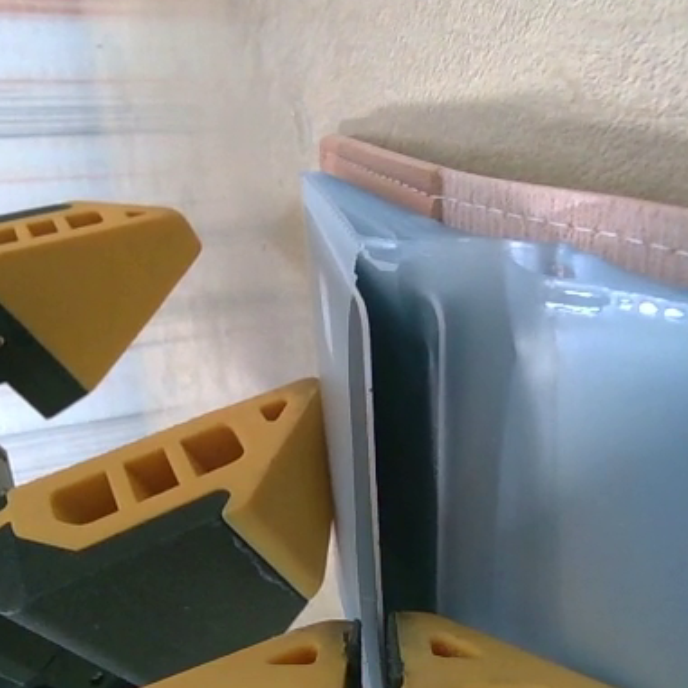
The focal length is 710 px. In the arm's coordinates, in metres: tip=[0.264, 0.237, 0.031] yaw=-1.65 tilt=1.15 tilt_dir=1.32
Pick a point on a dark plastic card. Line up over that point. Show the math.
Dark plastic card: at (405, 450)
Going straight down, the gripper lands at: (492, 613)
Error right in the picture: about -0.020 m
Error up in the picture: about 0.019 m
Picture right, in the arm's axes = (cos(yaw), sin(yaw)) = (cos(-1.65), sin(-1.65)) = (-0.079, -0.997)
Picture up, in the arm's axes = (-sin(yaw), cos(yaw)) = (0.997, -0.079)
Move = error right * picture right + error up * picture up = -0.020 * (-0.079, -0.997) + 0.019 * (0.997, -0.079) = (0.021, 0.018) m
New position = tip + move = (0.264, 0.237) + (0.021, 0.018) = (0.285, 0.255) m
Distance to move = sqrt(0.021^2 + 0.018^2) = 0.028 m
Lined up before moving (within 0.02 m)? 0.028 >= 0.02, so no
